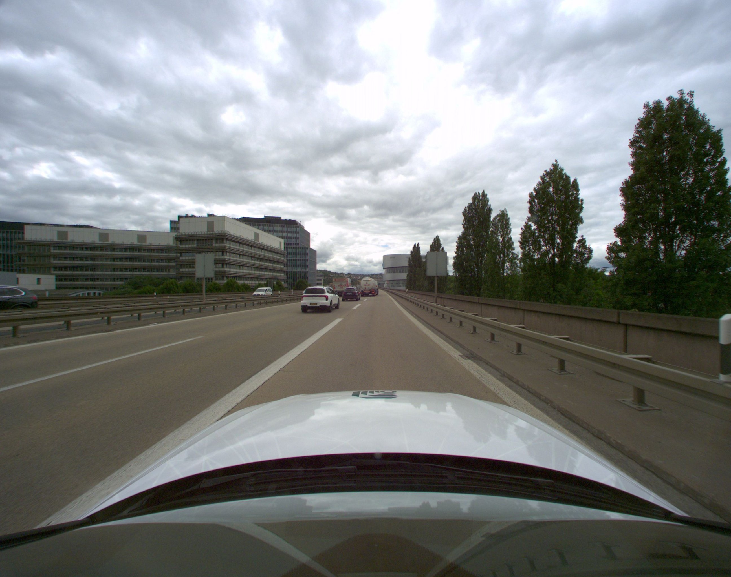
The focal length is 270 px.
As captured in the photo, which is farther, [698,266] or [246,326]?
[698,266]

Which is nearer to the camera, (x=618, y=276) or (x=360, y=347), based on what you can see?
(x=360, y=347)

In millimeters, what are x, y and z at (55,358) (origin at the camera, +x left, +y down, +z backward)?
(6707, 1500, -5827)

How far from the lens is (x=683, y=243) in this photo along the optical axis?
1554cm

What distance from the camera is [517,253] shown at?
1342 inches

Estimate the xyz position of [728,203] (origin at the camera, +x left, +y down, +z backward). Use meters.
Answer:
(-17.29, -3.97, -13.22)

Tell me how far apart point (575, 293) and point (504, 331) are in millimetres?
21634

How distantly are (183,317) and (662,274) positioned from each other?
24.2 m

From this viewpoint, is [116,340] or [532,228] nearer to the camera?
[116,340]

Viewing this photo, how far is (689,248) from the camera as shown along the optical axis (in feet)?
43.7

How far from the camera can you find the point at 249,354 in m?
6.30

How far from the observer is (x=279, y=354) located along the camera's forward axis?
6.30m

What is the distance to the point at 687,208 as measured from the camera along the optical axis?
13.8 m

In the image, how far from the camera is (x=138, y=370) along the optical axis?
5.01m

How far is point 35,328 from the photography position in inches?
349

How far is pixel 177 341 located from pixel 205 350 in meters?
1.89

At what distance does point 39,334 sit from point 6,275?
8597 cm

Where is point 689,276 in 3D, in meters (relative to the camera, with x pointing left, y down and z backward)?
(-15.79, -0.51, -13.56)

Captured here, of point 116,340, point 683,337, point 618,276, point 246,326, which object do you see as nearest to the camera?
point 683,337

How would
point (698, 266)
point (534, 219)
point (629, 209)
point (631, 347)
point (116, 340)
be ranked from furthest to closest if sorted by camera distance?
1. point (534, 219)
2. point (629, 209)
3. point (698, 266)
4. point (116, 340)
5. point (631, 347)

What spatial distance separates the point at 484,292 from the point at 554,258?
37.3ft

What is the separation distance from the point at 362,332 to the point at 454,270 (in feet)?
131

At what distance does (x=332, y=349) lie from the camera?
6.72 metres
